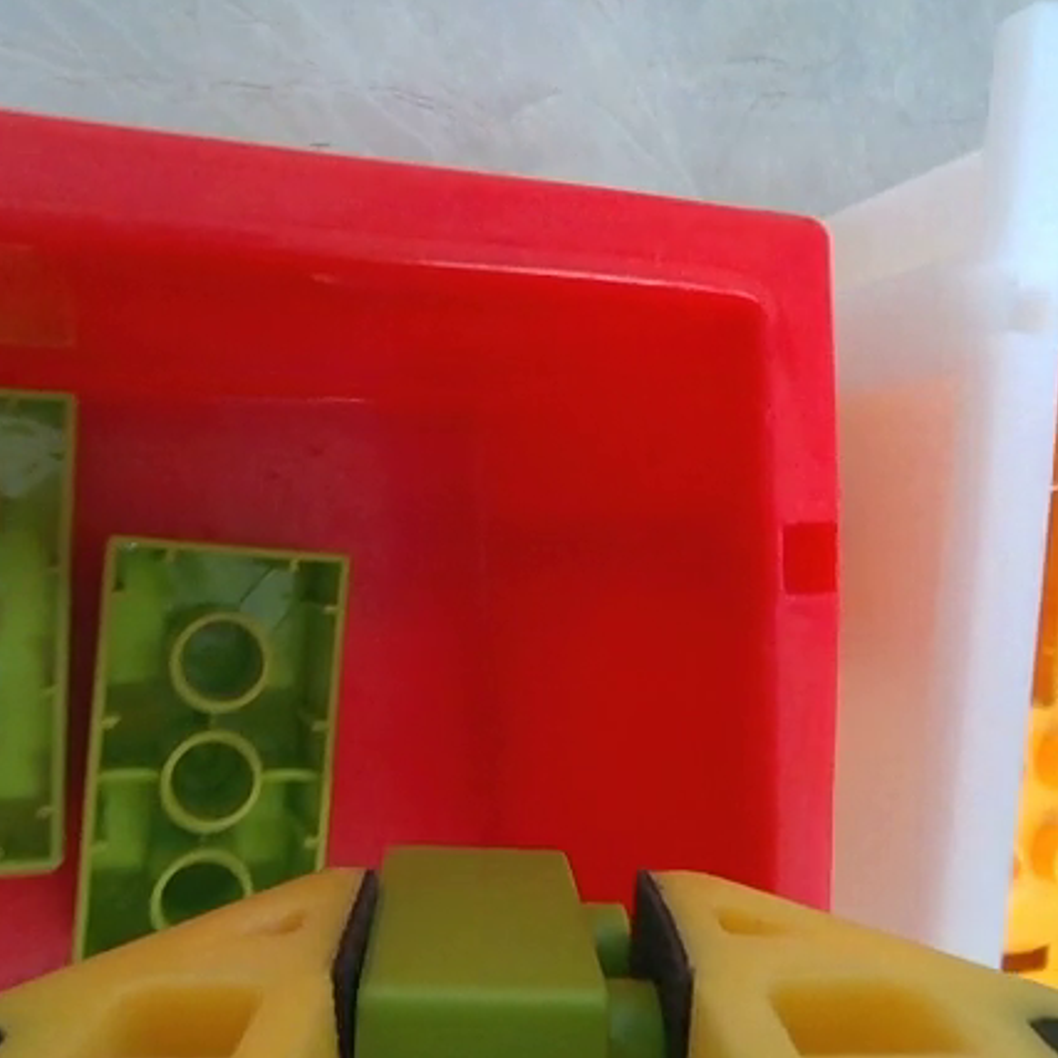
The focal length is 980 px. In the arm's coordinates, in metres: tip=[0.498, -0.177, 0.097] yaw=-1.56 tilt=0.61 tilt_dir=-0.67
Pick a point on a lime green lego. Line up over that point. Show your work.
Lime green lego: pixel (481, 987)
Where the gripper would land: (511, 923)
Error right in the image ≈ -0.012 m
Error up in the image ≈ 0.004 m
Image right, in the arm's axes = (cos(yaw), sin(yaw)) = (cos(-1.56), sin(-1.56)) = (0.011, -1.000)
Image up, in the arm's axes = (-sin(yaw), cos(yaw)) = (1.000, 0.011)
Move = error right × image right + error up × image up = -0.012 × (0.011, -1.000) + 0.004 × (1.000, 0.011) = (0.004, 0.012) m
New position = tip + move = (0.498, -0.177) + (0.004, 0.012) = (0.502, -0.165) m
Distance to move = √(0.004² + 0.012²) = 0.013 m
Lined up before the move (within 0.02 m)? 0.013 < 0.02, so yes
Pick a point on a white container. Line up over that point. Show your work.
White container: pixel (940, 529)
Where the gripper would land: (511, 923)
Error right in the image ≈ 0.052 m
Error up in the image ≈ 0.037 m
Image right, in the arm's axes = (cos(yaw), sin(yaw)) = (cos(-1.56), sin(-1.56)) = (0.011, -1.000)
Image up, in the arm's axes = (-sin(yaw), cos(yaw)) = (1.000, 0.011)
Move = error right × image right + error up × image up = 0.052 × (0.011, -1.000) + 0.037 × (1.000, 0.011) = (0.038, -0.052) m
New position = tip + move = (0.498, -0.177) + (0.038, -0.052) = (0.536, -0.229) m
Distance to move = √(0.038² + (-0.052)²) = 0.064 m
Lined up before the move (within 0.02 m)? 0.064 ≥ 0.02, so no
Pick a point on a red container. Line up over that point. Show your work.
Red container: pixel (469, 231)
Where the gripper would land: (511, 923)
Error right in the image ≈ -0.007 m
Error up in the image ≈ 0.063 m
Image right, in the arm's axes = (cos(yaw), sin(yaw)) = (cos(-1.56), sin(-1.56)) = (0.011, -1.000)
Image up, in the arm's axes = (-sin(yaw), cos(yaw)) = (1.000, 0.011)
Move = error right × image right + error up × image up = -0.007 × (0.011, -1.000) + 0.063 × (1.000, 0.011) = (0.063, 0.008) m
New position = tip + move = (0.498, -0.177) + (0.063, 0.008) = (0.561, -0.169) m
Distance to move = √(0.063² + 0.008²) = 0.064 m
Lined up before the move (within 0.02 m)? 0.064 ≥ 0.02, so no
